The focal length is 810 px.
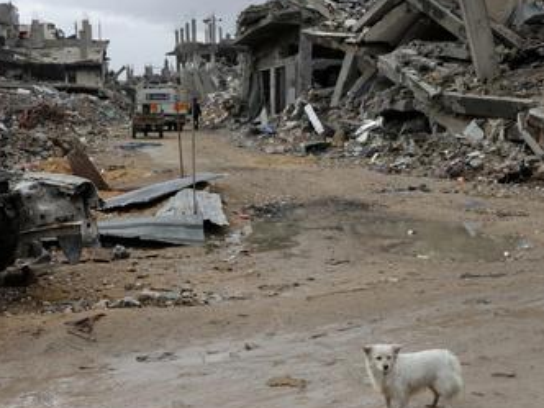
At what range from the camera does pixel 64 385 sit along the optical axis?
5.78 meters

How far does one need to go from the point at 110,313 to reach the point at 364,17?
73.0 ft

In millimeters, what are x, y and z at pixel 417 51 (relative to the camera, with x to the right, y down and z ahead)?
(4204, -4407, 23581)

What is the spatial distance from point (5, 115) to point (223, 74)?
30312 mm

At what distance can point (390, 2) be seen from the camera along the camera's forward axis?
87.1 feet

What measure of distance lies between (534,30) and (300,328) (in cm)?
1757

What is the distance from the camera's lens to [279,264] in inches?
389

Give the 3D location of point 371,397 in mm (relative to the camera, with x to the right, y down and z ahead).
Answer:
(630, 1228, 5115)

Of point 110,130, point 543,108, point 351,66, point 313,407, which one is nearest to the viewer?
point 313,407

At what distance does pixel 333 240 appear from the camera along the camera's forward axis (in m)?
11.3

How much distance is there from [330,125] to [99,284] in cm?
1783

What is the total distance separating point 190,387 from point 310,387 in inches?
32.8

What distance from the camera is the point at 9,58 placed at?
62.3m

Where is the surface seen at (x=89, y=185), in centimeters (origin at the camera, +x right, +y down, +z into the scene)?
(-187, -18, 837)

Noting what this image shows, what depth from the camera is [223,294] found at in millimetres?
8466

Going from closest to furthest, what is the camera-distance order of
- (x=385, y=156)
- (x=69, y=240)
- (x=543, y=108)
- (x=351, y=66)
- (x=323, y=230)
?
1. (x=69, y=240)
2. (x=323, y=230)
3. (x=543, y=108)
4. (x=385, y=156)
5. (x=351, y=66)

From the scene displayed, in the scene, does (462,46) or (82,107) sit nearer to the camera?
(462,46)

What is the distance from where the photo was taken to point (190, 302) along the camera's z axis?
26.6ft

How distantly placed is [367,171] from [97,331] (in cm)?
1293

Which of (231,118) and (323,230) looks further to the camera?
(231,118)

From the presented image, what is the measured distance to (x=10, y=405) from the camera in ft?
17.8

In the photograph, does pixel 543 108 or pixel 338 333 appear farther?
pixel 543 108

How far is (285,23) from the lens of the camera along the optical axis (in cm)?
3278
